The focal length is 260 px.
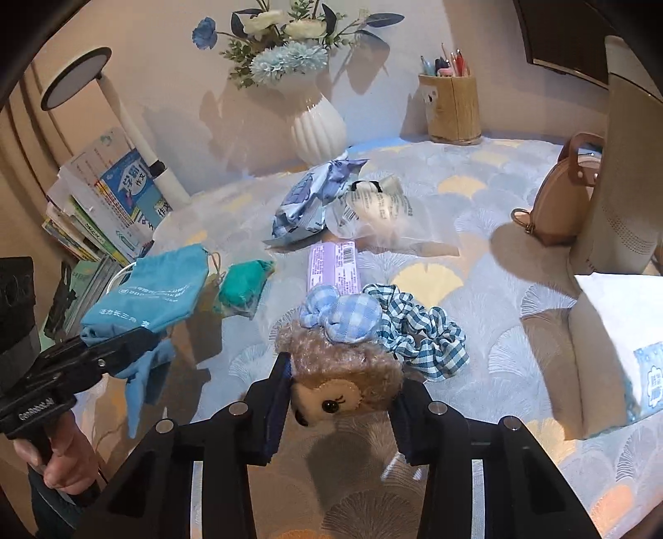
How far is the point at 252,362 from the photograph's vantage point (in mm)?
188

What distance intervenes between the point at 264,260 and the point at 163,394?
0.174 m

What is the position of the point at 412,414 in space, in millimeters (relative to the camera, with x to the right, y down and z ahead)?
(26, 40, 75)

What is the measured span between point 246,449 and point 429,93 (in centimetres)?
42.3

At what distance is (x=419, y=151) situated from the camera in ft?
0.990

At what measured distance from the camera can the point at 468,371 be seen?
0.135m

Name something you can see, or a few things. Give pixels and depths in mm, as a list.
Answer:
- plush toy (344,373): 89 mm
- worktop (476,248): 186 mm
- checked scrunchie (418,331): 122 mm

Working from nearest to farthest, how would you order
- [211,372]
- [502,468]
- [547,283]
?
[502,468], [547,283], [211,372]

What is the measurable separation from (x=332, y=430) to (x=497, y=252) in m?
0.182

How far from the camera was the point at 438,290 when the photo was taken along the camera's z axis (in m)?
0.177

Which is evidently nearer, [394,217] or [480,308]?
[480,308]

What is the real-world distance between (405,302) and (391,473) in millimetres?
98

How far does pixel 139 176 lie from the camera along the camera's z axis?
1.319 ft

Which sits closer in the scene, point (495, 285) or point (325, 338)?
point (325, 338)

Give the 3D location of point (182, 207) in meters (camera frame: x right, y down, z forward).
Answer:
(-0.306, -0.172, 0.429)

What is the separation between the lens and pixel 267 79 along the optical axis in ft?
0.785

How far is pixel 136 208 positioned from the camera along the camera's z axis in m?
0.406

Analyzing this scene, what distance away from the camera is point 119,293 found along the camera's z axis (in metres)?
0.140
